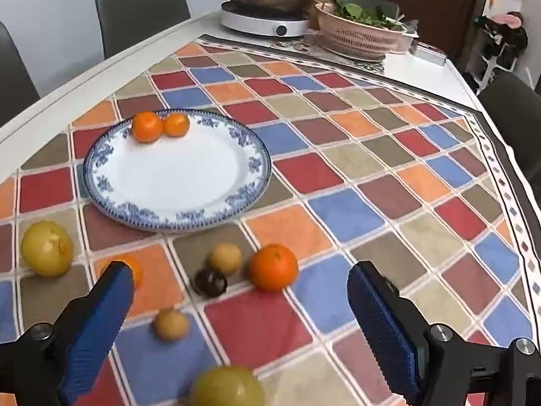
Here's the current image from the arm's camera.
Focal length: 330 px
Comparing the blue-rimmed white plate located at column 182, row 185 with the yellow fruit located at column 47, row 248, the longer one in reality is the blue-rimmed white plate.
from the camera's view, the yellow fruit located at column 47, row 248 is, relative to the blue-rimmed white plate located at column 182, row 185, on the left.
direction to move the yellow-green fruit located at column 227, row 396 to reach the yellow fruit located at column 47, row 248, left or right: left
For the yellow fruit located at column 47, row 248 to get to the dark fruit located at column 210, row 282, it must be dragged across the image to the right.
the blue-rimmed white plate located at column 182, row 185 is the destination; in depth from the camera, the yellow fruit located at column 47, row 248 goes farther
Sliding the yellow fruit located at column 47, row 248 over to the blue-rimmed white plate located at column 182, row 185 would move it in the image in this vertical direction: up.
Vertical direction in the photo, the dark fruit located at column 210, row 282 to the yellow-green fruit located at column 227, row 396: down.
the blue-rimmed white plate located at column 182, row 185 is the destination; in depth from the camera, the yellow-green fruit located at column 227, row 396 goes farther
